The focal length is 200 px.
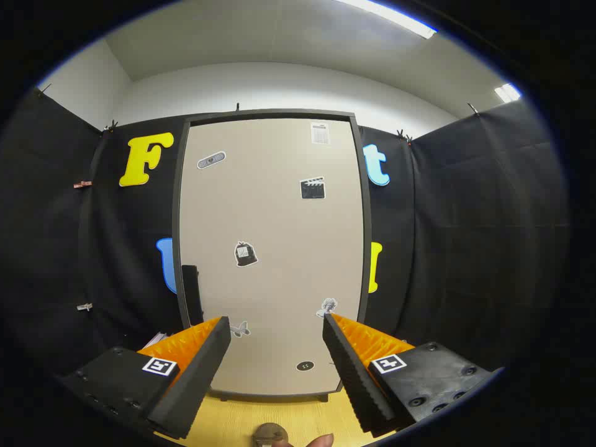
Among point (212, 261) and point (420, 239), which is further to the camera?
point (420, 239)

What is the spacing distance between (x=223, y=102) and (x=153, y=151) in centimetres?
46.1

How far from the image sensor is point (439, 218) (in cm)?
75.5

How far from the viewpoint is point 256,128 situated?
344 millimetres

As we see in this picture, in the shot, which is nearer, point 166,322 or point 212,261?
point 212,261

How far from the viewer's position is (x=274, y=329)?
1.078ft

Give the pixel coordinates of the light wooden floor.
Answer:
(272, 416)

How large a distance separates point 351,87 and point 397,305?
143.0 cm

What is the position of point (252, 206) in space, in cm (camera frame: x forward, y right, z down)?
(33.5, -7.6, -3.3)

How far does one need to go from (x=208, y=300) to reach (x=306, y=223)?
0.238 meters

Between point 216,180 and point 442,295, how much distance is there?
0.950m

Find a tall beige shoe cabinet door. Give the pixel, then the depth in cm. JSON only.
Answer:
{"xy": [272, 248], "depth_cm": 33.4}

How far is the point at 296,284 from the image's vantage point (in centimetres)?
33.4

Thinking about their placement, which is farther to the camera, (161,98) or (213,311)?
(161,98)

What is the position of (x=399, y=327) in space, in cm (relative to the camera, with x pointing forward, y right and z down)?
(80.6, 53.1, 58.7)

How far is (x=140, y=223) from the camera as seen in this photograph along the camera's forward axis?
2.277 feet

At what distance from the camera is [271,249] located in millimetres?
334

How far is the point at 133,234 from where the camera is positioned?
26.70 inches

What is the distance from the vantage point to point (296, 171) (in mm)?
345
